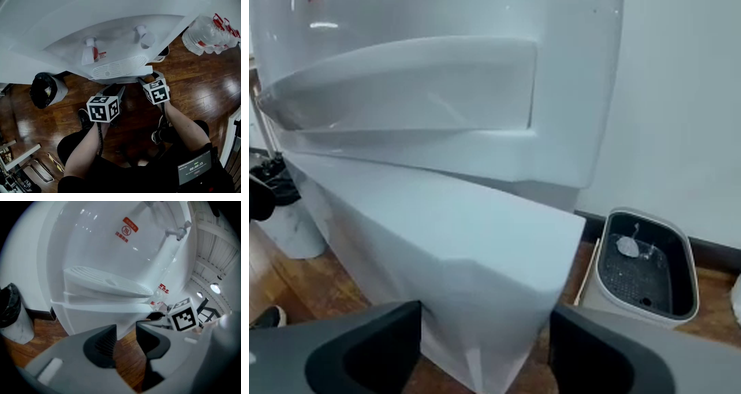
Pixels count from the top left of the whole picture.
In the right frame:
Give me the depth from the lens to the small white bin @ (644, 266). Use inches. Around 13.1 inches.
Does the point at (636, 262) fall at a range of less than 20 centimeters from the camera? No
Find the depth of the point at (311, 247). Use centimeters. The depth is 48.1 centimeters.
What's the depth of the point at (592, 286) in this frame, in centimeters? 27.0 centimeters, roughly.
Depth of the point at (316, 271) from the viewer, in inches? Approximately 17.9 inches.
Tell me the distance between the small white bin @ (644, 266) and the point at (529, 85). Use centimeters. Just about 41.7 centimeters.
